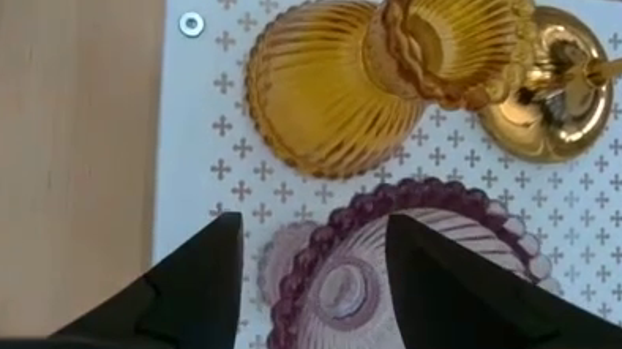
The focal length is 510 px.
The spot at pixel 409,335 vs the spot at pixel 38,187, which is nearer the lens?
The spot at pixel 409,335.
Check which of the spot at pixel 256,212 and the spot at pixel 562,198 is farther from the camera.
The spot at pixel 562,198.
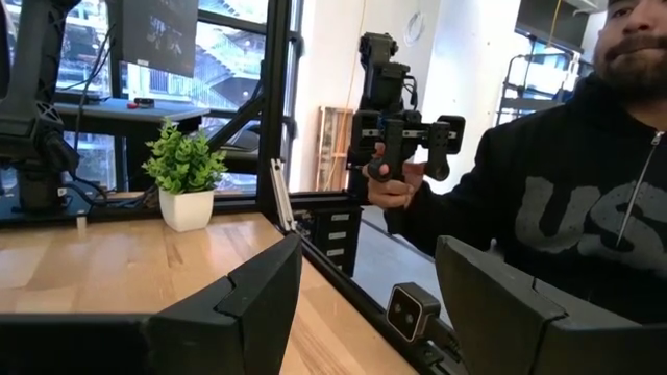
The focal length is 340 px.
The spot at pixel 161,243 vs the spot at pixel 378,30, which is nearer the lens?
The spot at pixel 161,243.
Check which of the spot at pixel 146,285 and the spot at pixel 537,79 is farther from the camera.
The spot at pixel 537,79.
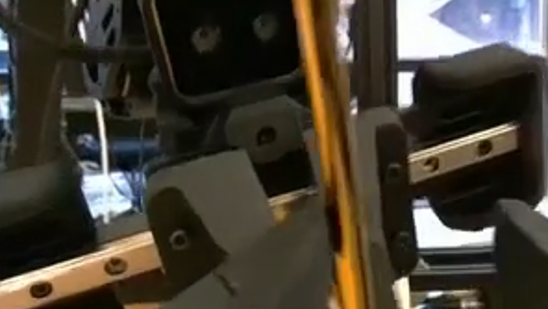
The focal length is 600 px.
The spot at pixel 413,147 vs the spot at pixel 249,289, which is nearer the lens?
The spot at pixel 249,289.
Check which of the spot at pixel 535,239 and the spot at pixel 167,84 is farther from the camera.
The spot at pixel 167,84.
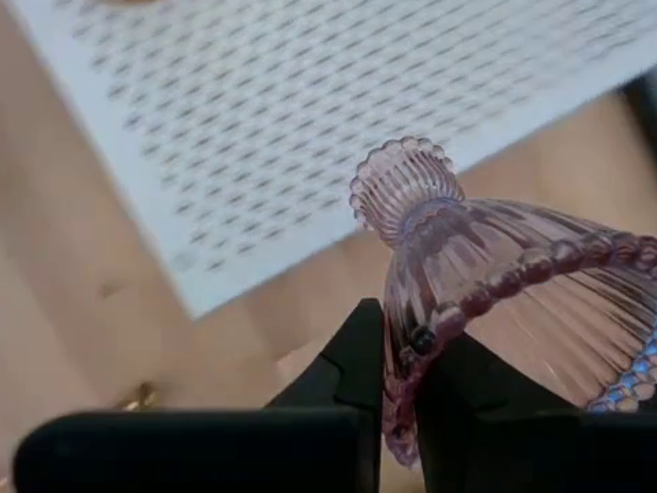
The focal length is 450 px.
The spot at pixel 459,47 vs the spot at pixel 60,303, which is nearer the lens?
The spot at pixel 459,47.
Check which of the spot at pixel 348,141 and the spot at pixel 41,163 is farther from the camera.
The spot at pixel 41,163.
